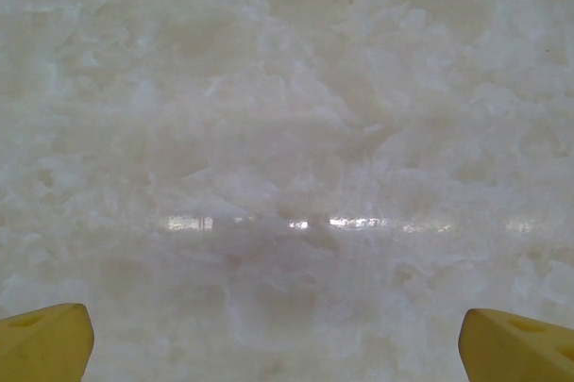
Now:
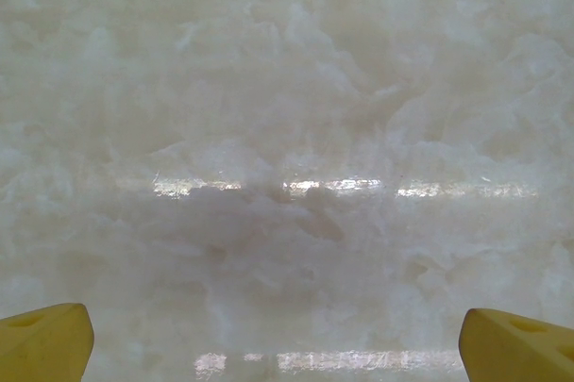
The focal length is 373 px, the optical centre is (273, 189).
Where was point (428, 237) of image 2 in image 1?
[411, 248]
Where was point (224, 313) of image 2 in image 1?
[239, 313]
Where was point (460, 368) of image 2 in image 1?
[449, 366]
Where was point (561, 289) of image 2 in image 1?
[529, 294]
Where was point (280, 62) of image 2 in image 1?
[287, 106]
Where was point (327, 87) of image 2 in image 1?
[324, 125]
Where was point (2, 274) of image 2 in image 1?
[56, 277]
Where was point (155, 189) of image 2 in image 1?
[184, 206]
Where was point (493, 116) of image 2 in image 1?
[461, 148]
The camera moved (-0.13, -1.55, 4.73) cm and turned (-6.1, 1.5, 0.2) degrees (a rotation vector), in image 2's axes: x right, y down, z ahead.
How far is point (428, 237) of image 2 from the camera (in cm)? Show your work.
Match in image 1: (411, 248)
Lens distortion: small
Corrected for the turn = (411, 248) rotated by (6.1, -1.5, -0.2) degrees = (399, 207)
Parallax in y = 207 - 237 = -30 px
Pixels from centre = 207 - 189 = 18 px
Depth = (focal length · move down - pixels from centre · move ahead) / parallax = (373 · (-1.55) - 18 · 4.73) / (-30) = (-578.15 - 85.14) / (-30) = -663.29 / (-30) = 22.1 cm
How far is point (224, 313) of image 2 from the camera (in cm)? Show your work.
Match in image 1: (239, 313)
Lens distortion: small
Corrected for the turn = (239, 313) rotated by (6.1, -1.5, -0.2) degrees = (231, 271)
Parallax in y = 271 - 313 = -42 px
Pixels from centre = 271 - 189 = 82 px
Depth = (focal length · move down - pixels from centre · move ahead) / parallax = (373 · (-1.55) - 82 · 4.73) / (-42) = (-578.15 - 387.86) / (-42) = -966.01 / (-42) = 23.0 cm
